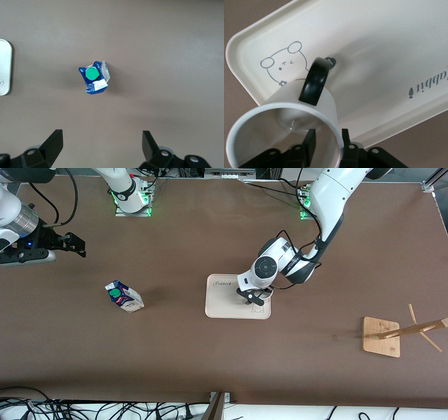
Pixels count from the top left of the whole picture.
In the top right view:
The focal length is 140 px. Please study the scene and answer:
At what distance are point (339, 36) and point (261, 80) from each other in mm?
119

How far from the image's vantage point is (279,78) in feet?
0.598

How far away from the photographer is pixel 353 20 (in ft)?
0.546

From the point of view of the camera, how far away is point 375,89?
0.639ft

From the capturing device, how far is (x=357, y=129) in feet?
0.694

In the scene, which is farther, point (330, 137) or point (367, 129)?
point (367, 129)

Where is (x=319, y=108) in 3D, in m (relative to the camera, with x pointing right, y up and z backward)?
(-0.015, -0.020, -0.115)

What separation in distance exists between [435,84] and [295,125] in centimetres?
21.4

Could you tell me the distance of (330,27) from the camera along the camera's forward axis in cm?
16.7

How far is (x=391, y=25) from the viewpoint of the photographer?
17.1 cm

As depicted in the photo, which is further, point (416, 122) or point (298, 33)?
point (416, 122)

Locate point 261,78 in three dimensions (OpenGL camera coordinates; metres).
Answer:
(-0.102, 0.009, -0.181)

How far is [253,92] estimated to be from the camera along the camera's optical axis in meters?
0.185

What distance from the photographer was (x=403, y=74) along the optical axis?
19.1 cm

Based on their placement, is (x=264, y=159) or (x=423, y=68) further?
(x=423, y=68)

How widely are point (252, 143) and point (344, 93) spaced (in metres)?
0.121

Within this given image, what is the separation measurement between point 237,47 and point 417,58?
235 mm

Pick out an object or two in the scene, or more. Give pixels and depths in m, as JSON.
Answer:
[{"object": "cup", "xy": [291, 94], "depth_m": 0.121}]
